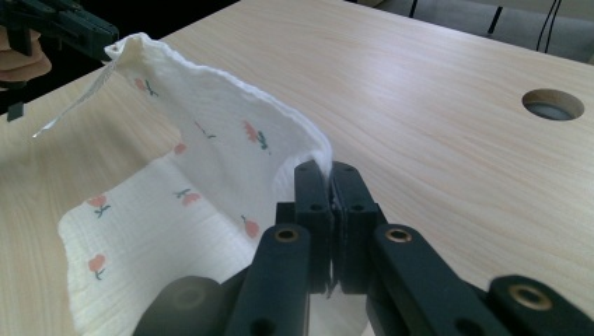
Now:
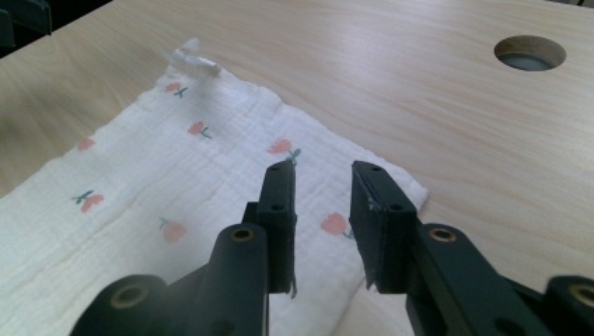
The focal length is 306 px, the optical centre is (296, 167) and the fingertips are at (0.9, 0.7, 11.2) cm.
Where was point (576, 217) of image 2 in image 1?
[584, 242]
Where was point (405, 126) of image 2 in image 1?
[443, 157]
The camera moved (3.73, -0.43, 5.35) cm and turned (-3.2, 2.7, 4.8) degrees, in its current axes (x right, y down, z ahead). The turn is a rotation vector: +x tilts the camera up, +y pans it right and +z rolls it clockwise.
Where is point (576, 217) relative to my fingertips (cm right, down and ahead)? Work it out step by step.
Same point in image 1: (584, 242)
Lens distortion: small
Corrected for the turn = (584, 242) rotated by (3.2, -2.7, -4.8) degrees = (560, 199)
Shift in y = 199 - 217 = -18 px
Pixels from centre = 199 - 167 = 32 px
Depth = (focal length × move down - pixels from centre × move ahead) / shift = (306 × (-0.43) - 32 × 5.35) / (-18) = (-131.58 - 171.2) / (-18) = -302.78 / (-18) = 16.8 cm
Right of the camera ≈ 15.6 cm
Down from the camera ≈ 2.8 cm
From the fingertips = (right, down, depth) - fingertips = (15.6, 2.8, 16.8) - (0.9, 0.7, 11.2) = (14.7, 2.1, 5.6) cm
If I closed now, would that point be between the fingertips? no
